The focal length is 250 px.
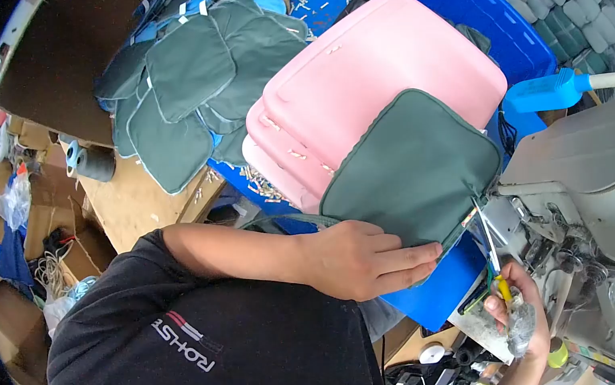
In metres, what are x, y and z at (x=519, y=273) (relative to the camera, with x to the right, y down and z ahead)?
(0.259, 0.101, 0.210)

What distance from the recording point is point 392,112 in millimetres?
277

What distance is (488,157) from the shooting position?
240mm

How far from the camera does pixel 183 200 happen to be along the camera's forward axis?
0.471m

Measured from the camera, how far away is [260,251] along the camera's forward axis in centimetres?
26.7

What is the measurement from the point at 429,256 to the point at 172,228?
1.030 feet

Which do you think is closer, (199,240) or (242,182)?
(199,240)

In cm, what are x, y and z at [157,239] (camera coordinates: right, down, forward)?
(-20.2, 5.9, 28.0)

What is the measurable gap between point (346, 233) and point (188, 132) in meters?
0.371

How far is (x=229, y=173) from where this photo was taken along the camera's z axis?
0.449 m

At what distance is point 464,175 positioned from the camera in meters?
0.243

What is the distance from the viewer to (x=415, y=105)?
0.274 metres

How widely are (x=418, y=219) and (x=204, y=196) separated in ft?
1.352

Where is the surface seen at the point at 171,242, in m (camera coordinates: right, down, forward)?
(-0.178, 0.062, 0.281)

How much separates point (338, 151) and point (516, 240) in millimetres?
275

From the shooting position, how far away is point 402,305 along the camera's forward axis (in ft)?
1.313

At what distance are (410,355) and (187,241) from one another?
758 mm

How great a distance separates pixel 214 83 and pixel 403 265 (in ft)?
1.369

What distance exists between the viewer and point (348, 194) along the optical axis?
0.282 meters
